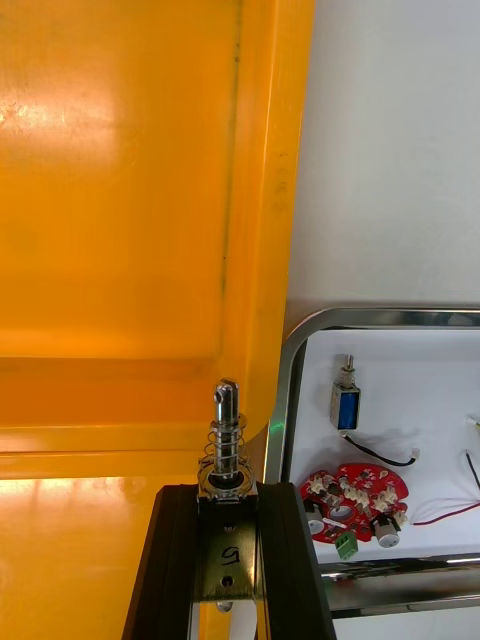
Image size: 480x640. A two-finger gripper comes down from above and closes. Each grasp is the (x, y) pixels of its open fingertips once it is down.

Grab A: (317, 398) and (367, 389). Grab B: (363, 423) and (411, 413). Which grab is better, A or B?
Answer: A

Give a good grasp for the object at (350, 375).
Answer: [[316, 393], [368, 390]]

